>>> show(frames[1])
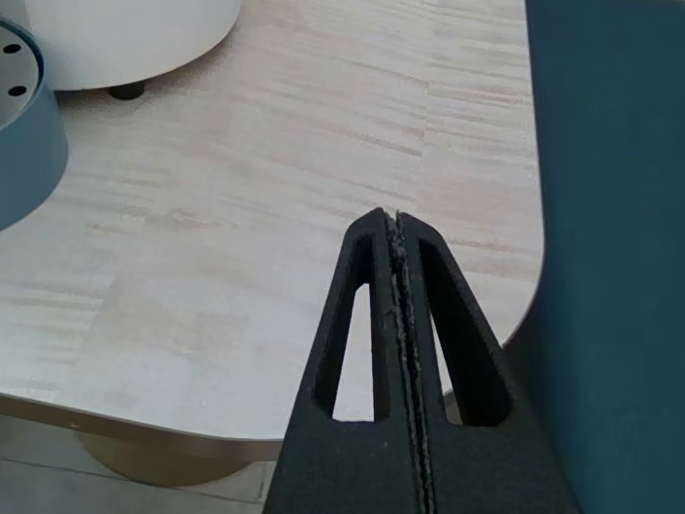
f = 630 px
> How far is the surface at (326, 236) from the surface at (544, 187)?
Approx. 587 mm.
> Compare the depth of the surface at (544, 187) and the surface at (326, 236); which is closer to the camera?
The surface at (326, 236).
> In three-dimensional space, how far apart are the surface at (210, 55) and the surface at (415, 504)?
Approx. 371 mm.
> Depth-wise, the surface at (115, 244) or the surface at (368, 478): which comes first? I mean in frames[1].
The surface at (368, 478).
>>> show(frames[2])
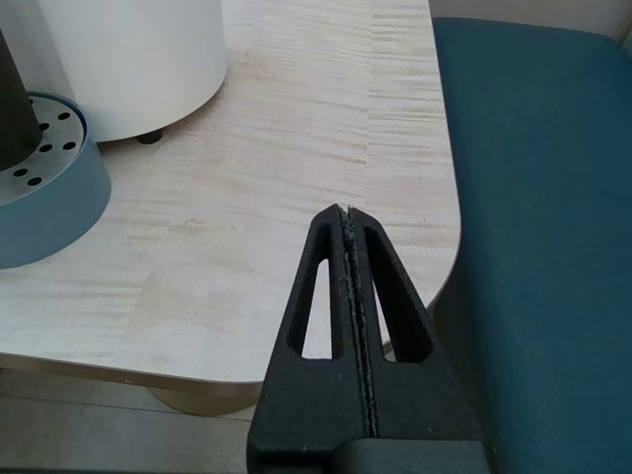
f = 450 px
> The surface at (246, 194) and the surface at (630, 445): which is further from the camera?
The surface at (630, 445).
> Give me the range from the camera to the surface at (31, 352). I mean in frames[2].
Approx. 237 mm.
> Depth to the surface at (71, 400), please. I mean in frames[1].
Approx. 236 mm.
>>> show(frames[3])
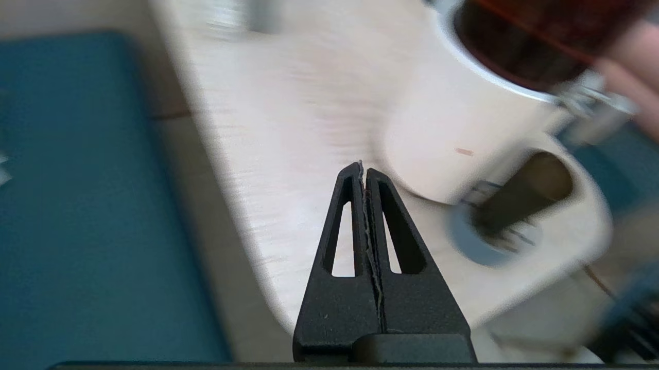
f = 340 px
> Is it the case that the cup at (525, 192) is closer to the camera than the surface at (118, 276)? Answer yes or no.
Yes.
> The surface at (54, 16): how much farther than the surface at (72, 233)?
Approx. 268 mm.
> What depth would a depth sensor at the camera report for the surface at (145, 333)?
Approx. 615 mm.
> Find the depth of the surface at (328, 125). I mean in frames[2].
Approx. 383 mm.
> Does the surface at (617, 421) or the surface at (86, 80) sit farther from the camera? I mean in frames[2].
The surface at (617, 421).
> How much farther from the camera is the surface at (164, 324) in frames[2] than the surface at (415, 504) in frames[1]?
183 mm.
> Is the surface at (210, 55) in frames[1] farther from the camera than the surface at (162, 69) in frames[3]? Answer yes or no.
No.
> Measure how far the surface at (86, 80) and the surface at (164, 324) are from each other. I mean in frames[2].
Approx. 177 mm.
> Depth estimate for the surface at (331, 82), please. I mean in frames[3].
Approx. 692 mm.
